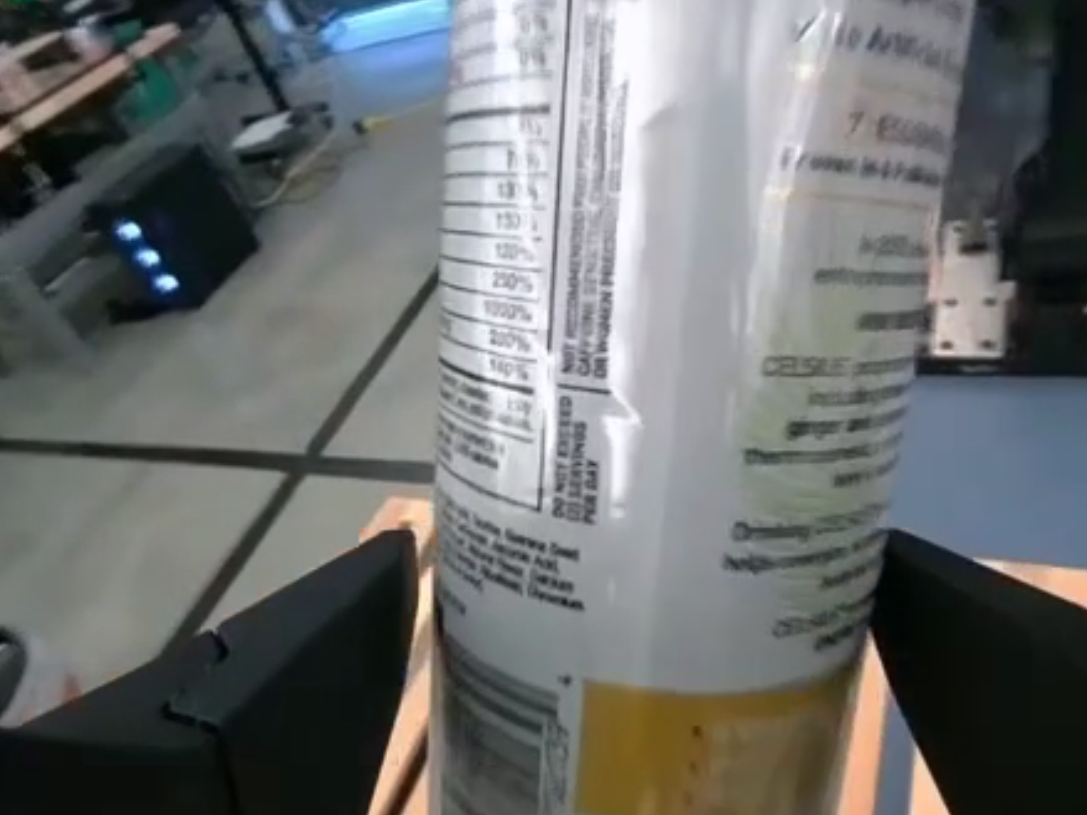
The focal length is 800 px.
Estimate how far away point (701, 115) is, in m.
0.069
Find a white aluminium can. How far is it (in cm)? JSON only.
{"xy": [701, 112], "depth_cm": 6.9}
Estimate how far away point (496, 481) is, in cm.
8.3
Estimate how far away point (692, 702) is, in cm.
8.0
